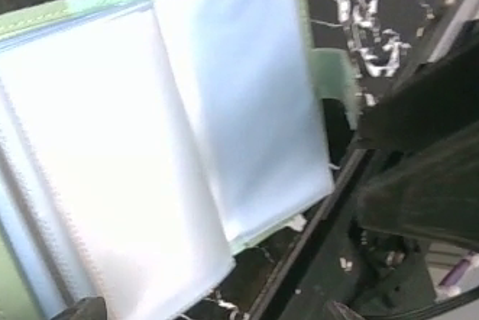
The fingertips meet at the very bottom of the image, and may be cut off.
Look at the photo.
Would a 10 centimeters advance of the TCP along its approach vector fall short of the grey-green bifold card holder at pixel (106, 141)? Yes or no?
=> no
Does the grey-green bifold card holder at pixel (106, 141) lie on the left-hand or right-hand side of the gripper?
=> left
